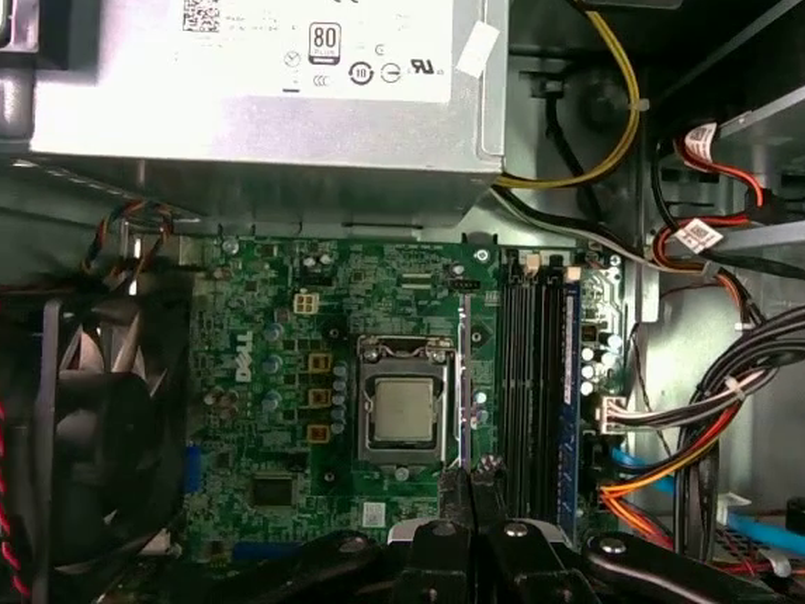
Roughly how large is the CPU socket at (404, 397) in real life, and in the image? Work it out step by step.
Actual size ≈ 6.6 cm
Endpoints: (403, 465), (406, 338)
Size in the image = √((406 - 403)² + (465 - 338)²) = 127 px
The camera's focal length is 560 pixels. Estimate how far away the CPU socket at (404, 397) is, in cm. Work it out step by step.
Depth = focal length × actual size / size in the image = 560 × 6.6 / 127 = 29.1 cm
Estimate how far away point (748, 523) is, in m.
0.267
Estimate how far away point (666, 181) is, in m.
0.311
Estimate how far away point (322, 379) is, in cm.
29.2
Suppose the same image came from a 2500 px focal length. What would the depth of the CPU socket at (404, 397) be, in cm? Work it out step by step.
Depth = focal length × actual size / size in the image = 2500 × 6.6 / 127 = 129.9 cm
